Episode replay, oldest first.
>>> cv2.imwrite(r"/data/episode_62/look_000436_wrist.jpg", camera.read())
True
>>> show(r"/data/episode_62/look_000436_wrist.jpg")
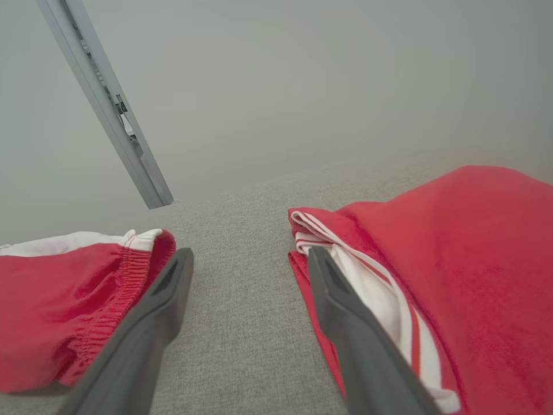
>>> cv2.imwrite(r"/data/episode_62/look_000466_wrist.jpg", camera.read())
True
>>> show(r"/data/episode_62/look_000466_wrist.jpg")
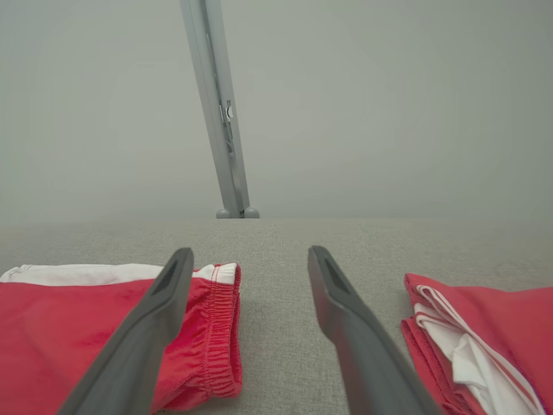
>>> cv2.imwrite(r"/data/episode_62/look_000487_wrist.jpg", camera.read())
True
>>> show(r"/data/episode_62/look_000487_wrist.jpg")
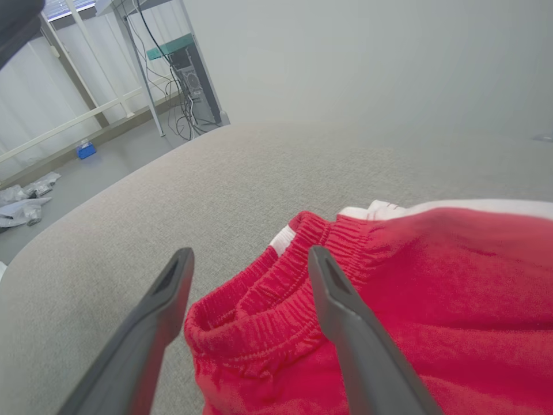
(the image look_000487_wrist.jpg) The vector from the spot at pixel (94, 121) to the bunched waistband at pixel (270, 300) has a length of 286.8cm.
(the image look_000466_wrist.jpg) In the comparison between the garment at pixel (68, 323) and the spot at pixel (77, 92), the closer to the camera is the garment at pixel (68, 323).
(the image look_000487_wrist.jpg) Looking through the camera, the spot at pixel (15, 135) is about 199.2cm away.
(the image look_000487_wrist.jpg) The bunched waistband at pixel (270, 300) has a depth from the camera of 12.8cm.
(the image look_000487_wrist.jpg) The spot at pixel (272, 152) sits 36.9cm from the camera.
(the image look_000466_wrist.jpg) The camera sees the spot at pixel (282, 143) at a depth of 64.7cm.
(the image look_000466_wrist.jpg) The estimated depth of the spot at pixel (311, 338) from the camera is 22.2cm.
